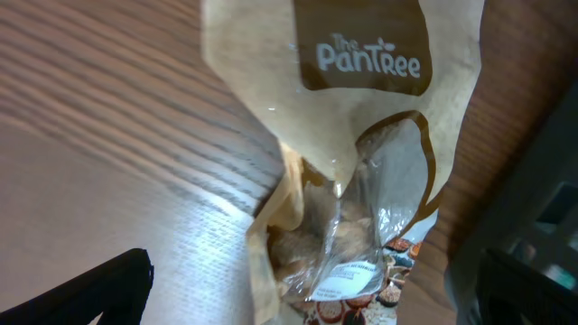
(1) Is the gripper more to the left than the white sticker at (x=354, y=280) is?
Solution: Yes.
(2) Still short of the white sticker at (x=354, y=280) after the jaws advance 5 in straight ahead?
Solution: No.
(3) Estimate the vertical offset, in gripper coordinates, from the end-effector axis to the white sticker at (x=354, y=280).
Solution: Down 3.0 in.
